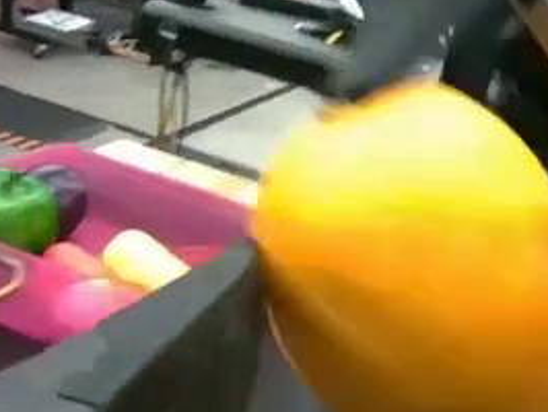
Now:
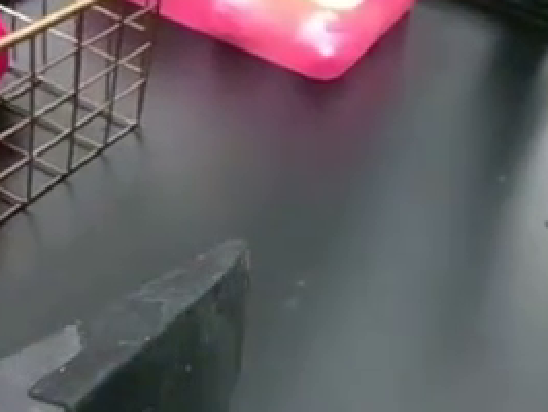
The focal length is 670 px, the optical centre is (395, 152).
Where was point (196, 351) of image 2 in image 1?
on the gripper
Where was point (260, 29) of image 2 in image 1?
hidden
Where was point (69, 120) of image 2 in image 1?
out of view
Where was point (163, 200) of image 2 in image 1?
out of view
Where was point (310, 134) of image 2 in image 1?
out of view
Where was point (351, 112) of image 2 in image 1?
out of view
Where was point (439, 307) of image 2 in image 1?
out of view
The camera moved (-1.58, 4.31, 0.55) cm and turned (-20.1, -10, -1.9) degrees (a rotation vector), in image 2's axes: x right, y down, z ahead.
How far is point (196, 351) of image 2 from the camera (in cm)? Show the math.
Match in image 1: it moves with the camera, so can't triangulate
Depth by eye ≈ 8.3 cm
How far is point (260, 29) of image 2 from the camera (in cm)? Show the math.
Match in image 1: hidden, so can't triangulate
Depth by eye ≈ 48.4 cm
